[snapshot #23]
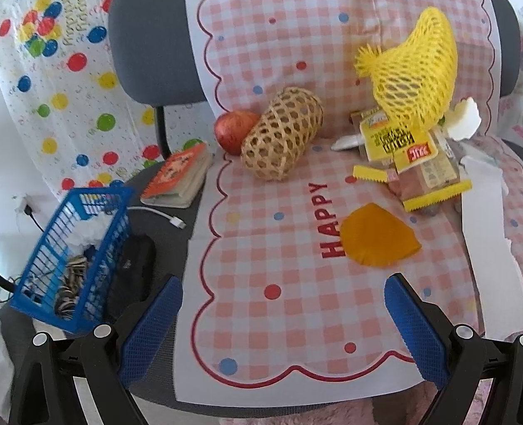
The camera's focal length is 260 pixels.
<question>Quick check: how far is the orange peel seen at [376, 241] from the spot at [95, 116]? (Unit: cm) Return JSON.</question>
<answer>{"result_cm": 61.1}</answer>
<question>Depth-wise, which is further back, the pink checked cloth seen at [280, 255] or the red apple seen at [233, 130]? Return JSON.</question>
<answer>{"result": "red apple"}</answer>
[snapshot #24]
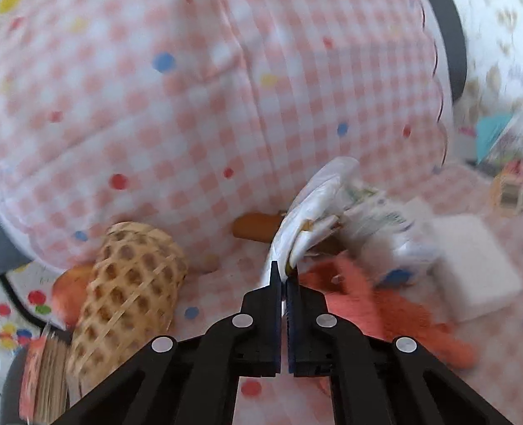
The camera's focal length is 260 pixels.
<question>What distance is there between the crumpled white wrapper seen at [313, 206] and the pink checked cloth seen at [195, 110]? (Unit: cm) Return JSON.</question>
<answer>{"result_cm": 12.3}</answer>
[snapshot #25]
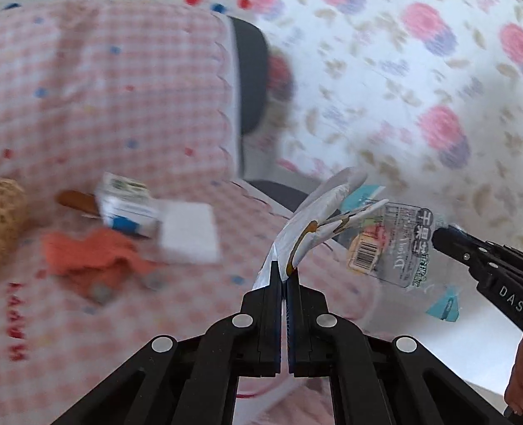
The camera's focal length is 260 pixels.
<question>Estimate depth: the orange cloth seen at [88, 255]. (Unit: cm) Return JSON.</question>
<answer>{"result_cm": 22.2}</answer>
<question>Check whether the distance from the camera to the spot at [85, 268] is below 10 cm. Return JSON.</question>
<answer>{"result": false}</answer>
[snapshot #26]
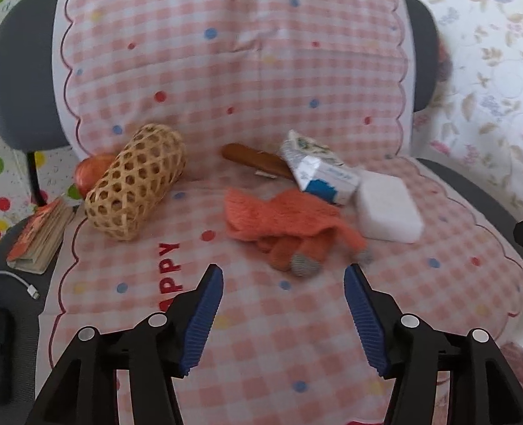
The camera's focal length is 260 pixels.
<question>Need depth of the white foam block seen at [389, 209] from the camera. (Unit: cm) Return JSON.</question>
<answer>{"result_cm": 25.6}</answer>
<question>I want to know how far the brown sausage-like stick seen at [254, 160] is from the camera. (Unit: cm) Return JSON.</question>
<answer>{"result_cm": 34.4}</answer>
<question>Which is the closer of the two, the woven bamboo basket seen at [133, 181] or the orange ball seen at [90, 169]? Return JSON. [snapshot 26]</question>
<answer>{"result": "woven bamboo basket"}</answer>
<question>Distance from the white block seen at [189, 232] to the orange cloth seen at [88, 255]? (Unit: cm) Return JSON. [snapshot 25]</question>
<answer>{"result_cm": 12.6}</answer>
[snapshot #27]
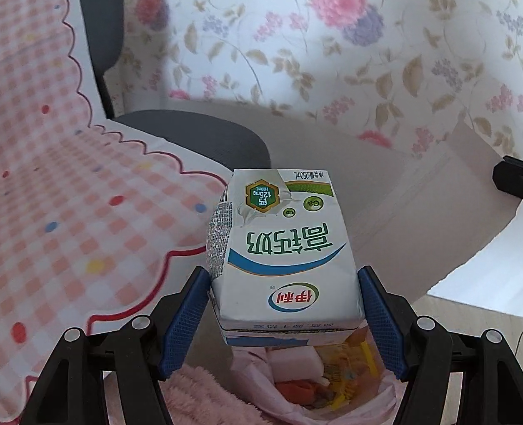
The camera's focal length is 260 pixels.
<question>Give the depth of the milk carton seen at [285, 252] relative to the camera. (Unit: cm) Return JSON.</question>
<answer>{"result_cm": 12.5}</answer>
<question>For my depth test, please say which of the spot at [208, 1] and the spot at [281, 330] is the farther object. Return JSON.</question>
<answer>{"result": "spot at [208, 1]"}</answer>
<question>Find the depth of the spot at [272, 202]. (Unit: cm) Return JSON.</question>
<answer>{"result_cm": 15.1}</answer>
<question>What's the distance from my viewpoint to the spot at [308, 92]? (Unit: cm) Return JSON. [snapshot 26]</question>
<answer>{"result_cm": 34.5}</answer>
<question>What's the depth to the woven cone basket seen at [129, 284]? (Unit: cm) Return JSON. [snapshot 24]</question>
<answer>{"result_cm": 16.4}</answer>
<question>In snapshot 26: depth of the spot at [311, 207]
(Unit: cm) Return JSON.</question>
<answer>{"result_cm": 24.6}</answer>
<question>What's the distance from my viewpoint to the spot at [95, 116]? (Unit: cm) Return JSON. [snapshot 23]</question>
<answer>{"result_cm": 47.6}</answer>
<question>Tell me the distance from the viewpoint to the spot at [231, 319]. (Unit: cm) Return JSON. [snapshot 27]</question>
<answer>{"result_cm": 9.7}</answer>
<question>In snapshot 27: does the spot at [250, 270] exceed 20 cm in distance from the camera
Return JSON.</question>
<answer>{"result": false}</answer>
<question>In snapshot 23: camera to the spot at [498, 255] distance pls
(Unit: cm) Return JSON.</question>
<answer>{"result_cm": 19.1}</answer>
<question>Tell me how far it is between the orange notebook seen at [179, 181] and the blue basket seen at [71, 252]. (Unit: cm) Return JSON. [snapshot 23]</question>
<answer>{"result_cm": 16.6}</answer>
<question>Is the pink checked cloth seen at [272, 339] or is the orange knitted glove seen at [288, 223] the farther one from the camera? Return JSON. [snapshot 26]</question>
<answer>{"result": "orange knitted glove"}</answer>
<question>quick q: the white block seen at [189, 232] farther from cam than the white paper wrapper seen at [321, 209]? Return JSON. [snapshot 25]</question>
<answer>{"result": true}</answer>
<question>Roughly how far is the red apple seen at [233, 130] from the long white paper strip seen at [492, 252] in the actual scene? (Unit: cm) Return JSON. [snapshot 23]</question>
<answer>{"result_cm": 37.6}</answer>
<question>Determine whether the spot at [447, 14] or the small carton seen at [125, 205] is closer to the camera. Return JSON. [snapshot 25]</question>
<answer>{"result": "small carton seen at [125, 205]"}</answer>
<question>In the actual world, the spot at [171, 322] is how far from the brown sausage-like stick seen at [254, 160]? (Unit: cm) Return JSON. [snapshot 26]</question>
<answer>{"result_cm": 29.0}</answer>
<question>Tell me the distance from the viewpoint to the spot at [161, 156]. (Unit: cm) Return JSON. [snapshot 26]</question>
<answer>{"result_cm": 27.4}</answer>
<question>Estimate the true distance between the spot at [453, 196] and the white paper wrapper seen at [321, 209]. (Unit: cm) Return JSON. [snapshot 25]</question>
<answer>{"result_cm": 57.5}</answer>
